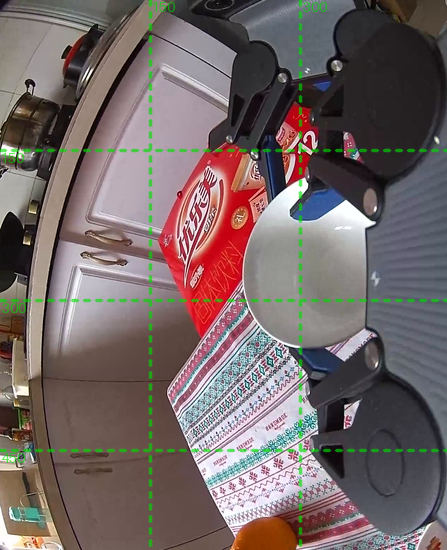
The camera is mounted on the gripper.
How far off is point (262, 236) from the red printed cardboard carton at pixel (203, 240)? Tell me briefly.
Estimated: 31.5 cm.
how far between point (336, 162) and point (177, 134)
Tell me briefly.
I'd say 65.4 cm.
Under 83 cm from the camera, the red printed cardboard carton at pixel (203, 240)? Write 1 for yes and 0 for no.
1
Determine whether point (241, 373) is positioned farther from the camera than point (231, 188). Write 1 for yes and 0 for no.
0
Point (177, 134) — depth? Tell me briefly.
I'd say 61.7 cm.
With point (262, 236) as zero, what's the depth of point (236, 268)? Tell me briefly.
22.3 cm more distance.
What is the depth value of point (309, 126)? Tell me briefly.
Depth: 34.7 cm.
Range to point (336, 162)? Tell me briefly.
Estimated at 7.8 cm.
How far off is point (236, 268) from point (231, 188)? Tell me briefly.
I get 15.7 cm.
